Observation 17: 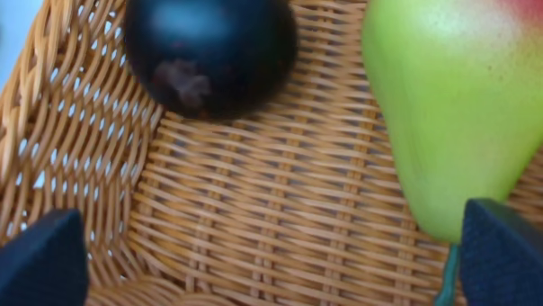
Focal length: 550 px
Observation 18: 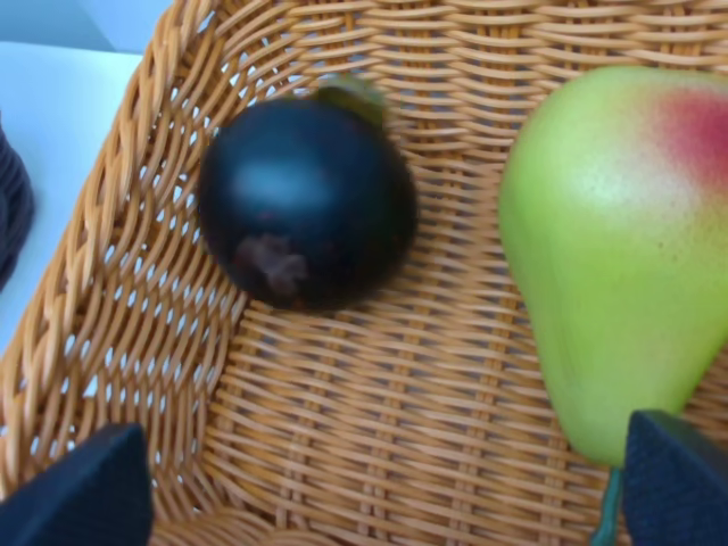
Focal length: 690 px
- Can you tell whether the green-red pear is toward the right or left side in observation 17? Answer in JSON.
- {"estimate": "right"}
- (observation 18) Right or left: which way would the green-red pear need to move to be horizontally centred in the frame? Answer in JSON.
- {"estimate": "left"}
